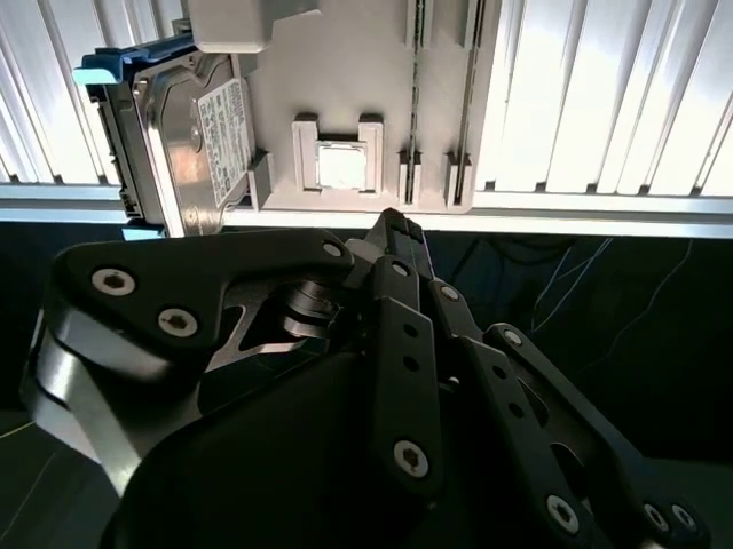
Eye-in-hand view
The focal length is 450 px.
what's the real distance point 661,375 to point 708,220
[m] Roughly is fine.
1.53 meters
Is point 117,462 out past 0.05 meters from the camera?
yep
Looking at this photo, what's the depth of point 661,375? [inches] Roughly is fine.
63 inches
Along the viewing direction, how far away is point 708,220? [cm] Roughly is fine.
36 centimeters
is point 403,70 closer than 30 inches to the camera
yep
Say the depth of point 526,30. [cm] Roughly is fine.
30 centimeters
